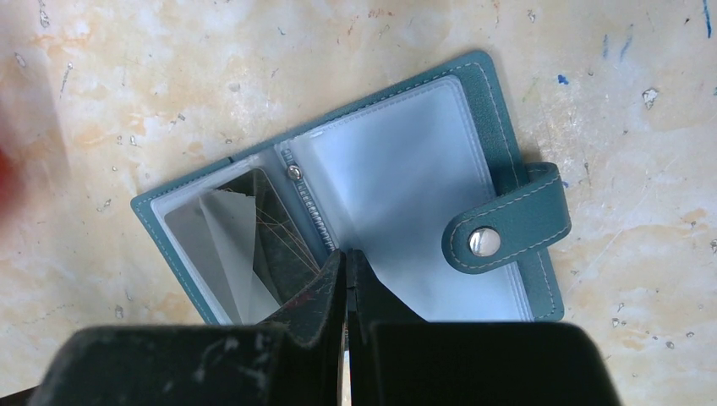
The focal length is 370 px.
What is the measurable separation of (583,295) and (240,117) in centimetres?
14.9

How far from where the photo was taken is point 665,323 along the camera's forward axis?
0.135 m

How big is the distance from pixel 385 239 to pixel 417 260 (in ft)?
0.048

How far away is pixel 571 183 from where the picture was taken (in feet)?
0.408

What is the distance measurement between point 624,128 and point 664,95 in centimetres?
1.3

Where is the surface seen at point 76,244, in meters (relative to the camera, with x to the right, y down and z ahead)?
(-0.146, 0.020, 0.187)

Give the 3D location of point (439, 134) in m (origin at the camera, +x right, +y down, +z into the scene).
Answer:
(0.028, -0.024, 0.125)

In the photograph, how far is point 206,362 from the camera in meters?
0.032

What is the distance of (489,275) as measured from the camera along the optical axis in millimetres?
137

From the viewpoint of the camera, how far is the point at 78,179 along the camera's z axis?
0.563ft

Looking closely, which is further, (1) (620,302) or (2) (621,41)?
(1) (620,302)

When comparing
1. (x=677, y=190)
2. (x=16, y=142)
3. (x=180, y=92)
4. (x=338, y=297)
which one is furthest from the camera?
(x=16, y=142)

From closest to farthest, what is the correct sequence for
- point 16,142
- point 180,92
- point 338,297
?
point 338,297
point 180,92
point 16,142

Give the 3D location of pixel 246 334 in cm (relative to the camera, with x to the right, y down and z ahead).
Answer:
(-1.0, 1.2, 3.3)

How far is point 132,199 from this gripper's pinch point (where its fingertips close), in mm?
106

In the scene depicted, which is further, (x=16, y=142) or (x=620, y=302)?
(x=16, y=142)

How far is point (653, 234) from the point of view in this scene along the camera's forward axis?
4.90 inches

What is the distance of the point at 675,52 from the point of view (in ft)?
0.347

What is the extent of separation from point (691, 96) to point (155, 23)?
0.182m

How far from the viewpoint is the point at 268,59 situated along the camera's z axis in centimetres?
13.2

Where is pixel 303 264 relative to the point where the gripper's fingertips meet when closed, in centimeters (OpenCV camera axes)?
(-1.9, 0.4, 0.4)

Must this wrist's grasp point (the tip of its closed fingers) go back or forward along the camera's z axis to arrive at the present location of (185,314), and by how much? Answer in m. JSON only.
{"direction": "forward", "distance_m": 0.039}

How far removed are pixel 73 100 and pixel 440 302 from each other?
0.178 m

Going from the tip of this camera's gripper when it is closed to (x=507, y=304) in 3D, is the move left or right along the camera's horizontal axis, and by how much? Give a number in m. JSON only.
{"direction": "right", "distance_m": 0.061}

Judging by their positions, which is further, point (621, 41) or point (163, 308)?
point (163, 308)

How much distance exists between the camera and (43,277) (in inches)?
7.96

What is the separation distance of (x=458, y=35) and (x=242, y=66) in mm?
78
